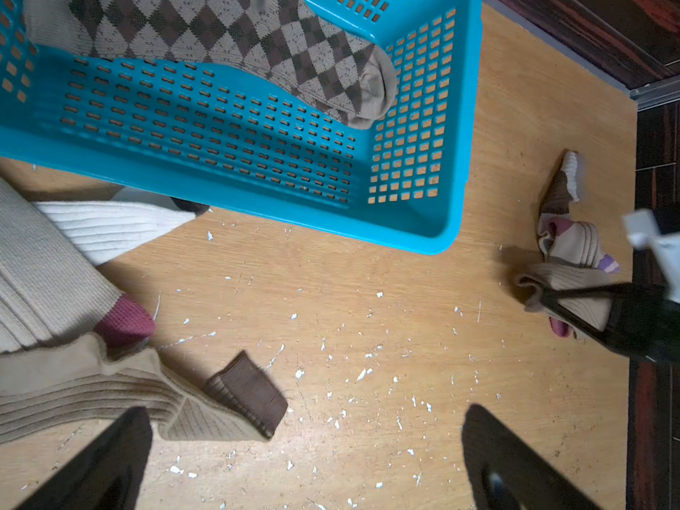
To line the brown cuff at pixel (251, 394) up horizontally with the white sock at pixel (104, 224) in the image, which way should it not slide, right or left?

right

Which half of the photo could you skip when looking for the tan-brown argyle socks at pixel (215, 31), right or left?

right

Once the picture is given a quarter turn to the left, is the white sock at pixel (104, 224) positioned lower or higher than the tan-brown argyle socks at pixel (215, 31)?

lower

